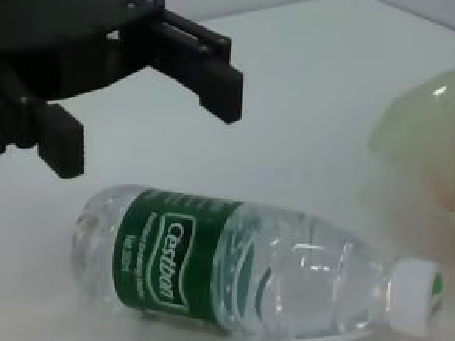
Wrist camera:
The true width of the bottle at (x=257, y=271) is 5.8 cm.
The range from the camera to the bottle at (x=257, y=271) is 42.6 cm.
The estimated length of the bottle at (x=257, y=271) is 17.9 cm.
